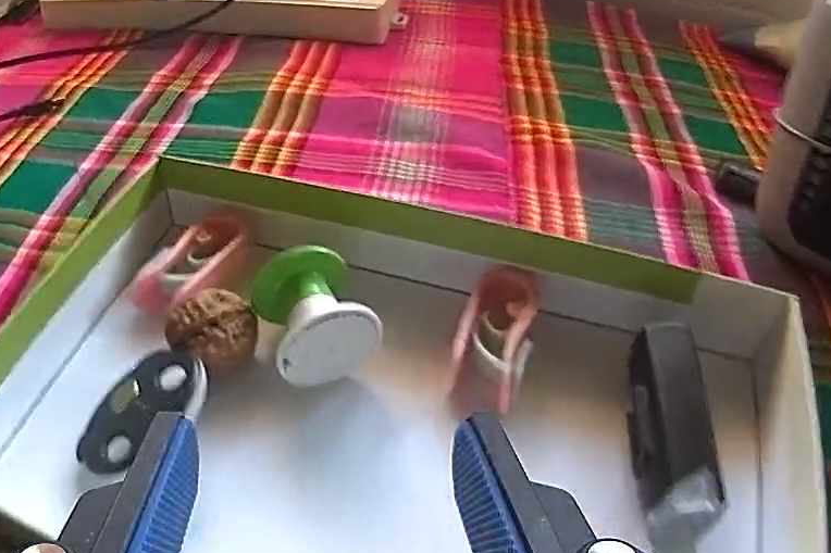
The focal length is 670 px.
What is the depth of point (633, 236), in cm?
26.3
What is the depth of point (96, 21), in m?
0.43
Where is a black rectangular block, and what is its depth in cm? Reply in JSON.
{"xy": [673, 436], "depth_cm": 16.3}
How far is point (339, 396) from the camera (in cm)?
21.0
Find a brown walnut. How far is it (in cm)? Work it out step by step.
Pixel: (213, 329)
Edge pixels: (191, 293), (235, 369)
Apparent span = √((235 − 191)² + (369 − 293)²) = 88 px
Actual span ≈ 2.7 cm
Distance = focal length × actual span / apparent span = 670 × 2.7 / 88 = 20.6 cm
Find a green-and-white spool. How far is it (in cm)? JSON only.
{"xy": [314, 311], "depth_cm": 19.5}
